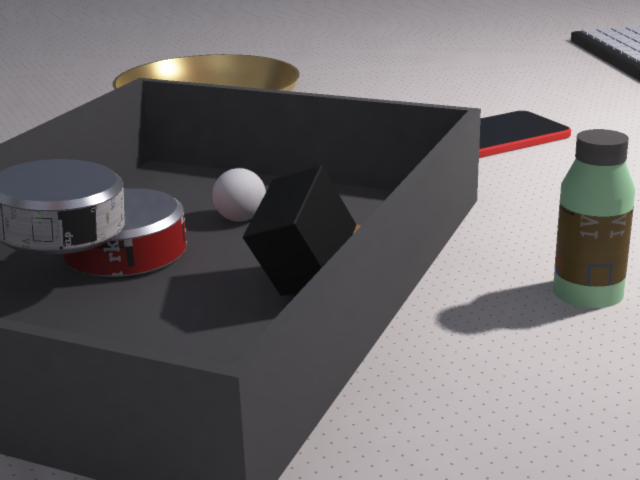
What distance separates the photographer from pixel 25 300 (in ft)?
2.105

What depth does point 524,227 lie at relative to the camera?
732mm

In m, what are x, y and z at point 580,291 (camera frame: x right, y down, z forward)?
(0.161, 0.032, 0.615)

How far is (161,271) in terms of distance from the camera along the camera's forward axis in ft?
2.214

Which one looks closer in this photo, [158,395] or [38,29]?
[158,395]

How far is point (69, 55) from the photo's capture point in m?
1.255

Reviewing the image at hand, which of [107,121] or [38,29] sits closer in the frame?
[107,121]

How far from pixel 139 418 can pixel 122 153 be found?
426mm

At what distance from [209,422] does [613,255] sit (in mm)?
291

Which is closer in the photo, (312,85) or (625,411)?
(625,411)

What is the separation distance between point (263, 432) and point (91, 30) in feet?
3.447

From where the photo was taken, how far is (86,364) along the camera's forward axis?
0.448 meters

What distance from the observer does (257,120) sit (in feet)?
2.694

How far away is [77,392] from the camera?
0.458 meters

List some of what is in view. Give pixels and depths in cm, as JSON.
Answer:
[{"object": "ball", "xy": [238, 194], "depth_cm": 72.5}, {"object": "can", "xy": [59, 206], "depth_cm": 60.0}]

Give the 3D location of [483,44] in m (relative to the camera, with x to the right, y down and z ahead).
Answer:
(0.204, -0.244, 1.246)

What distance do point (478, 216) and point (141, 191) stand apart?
251 mm

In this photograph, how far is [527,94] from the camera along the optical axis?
104.2 cm
